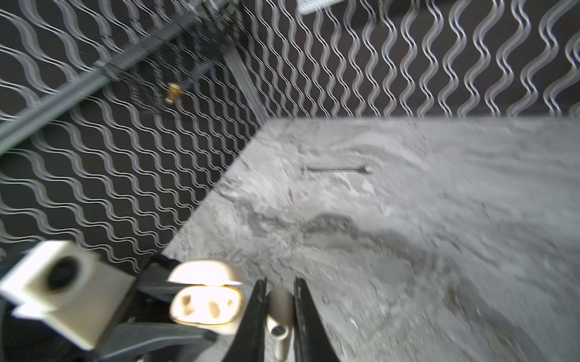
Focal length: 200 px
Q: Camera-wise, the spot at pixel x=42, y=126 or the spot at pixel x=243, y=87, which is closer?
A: The spot at pixel x=42, y=126
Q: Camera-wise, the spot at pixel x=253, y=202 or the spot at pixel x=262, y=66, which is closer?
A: The spot at pixel x=253, y=202
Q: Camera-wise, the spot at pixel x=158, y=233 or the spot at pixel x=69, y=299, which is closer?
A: The spot at pixel x=69, y=299
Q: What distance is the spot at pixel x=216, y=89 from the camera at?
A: 715 millimeters
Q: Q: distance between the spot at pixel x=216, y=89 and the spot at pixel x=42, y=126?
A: 442 millimeters
